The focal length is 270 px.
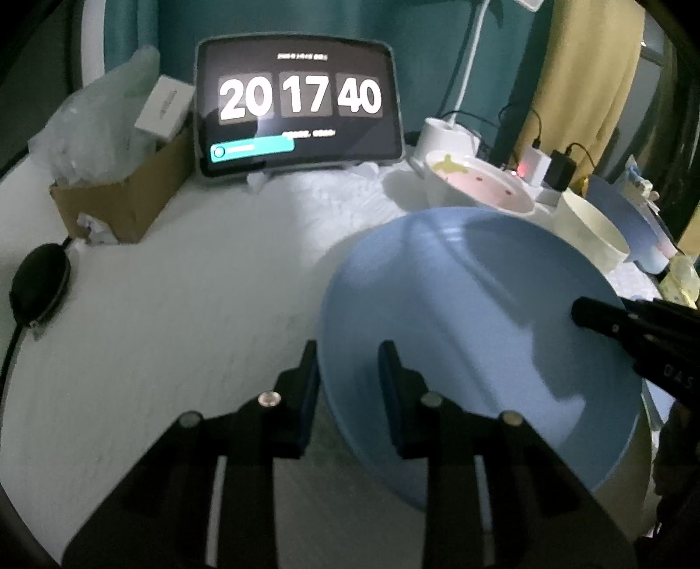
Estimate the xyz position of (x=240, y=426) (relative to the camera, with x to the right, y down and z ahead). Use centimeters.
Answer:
(-3.0, 4.0, 6.3)

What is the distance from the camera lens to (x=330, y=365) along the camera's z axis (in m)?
0.108

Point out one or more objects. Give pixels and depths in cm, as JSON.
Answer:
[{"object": "tablet clock", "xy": [299, 109], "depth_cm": 24.6}, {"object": "white tablecloth", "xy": [175, 307], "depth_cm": 15.3}]

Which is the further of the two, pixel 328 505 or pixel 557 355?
pixel 557 355

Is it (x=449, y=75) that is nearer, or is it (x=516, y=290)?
(x=516, y=290)

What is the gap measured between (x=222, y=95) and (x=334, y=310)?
0.834 ft

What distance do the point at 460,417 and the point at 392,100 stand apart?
1.142ft

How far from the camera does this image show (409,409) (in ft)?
0.246

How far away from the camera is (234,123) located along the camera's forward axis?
0.734ft

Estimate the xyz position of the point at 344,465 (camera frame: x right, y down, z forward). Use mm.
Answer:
(-1, 88, 107)

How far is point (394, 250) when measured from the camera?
0.171 meters

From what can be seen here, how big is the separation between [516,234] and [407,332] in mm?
121

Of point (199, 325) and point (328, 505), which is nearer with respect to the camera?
point (328, 505)

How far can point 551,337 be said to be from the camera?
133mm

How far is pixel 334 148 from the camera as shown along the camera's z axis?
10.96 inches

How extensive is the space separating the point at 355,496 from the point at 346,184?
27.7 cm

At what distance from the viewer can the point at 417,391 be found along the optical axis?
8.3 cm

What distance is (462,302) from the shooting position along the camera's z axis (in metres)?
0.160
